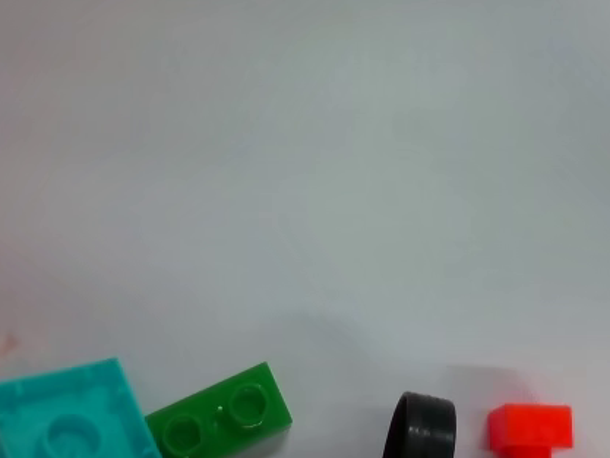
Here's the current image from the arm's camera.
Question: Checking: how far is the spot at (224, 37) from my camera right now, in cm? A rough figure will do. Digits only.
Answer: 25

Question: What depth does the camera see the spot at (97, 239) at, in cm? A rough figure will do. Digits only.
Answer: 23

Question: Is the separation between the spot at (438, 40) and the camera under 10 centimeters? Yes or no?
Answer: No.

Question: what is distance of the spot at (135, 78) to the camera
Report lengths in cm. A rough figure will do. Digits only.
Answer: 24

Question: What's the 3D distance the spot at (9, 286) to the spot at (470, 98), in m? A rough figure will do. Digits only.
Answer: 0.13

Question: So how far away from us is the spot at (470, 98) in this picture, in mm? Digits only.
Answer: 249

